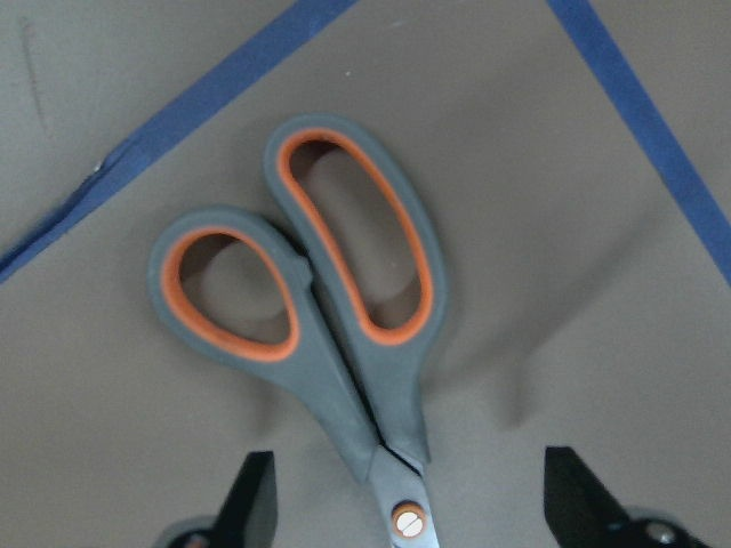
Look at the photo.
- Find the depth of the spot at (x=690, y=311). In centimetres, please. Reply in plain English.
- About 16.1 cm from the camera.
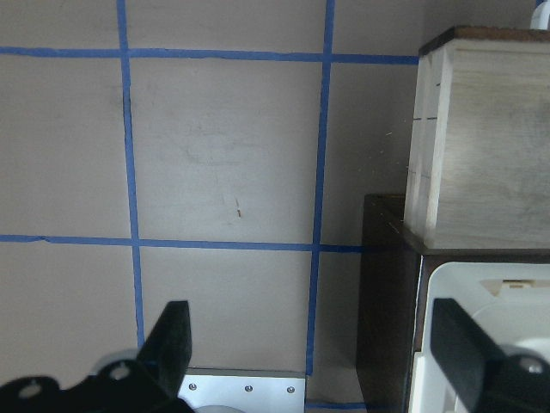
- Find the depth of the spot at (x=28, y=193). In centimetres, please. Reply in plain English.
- About 51.8 cm from the camera.
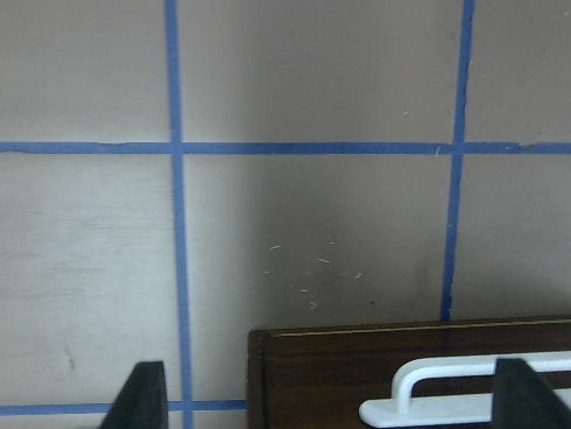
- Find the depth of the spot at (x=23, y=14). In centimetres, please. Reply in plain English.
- About 43.0 cm from the camera.
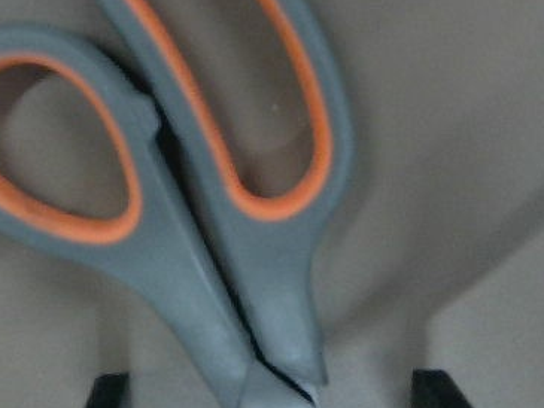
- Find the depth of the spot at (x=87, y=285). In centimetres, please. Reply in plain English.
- About 14.7 cm from the camera.
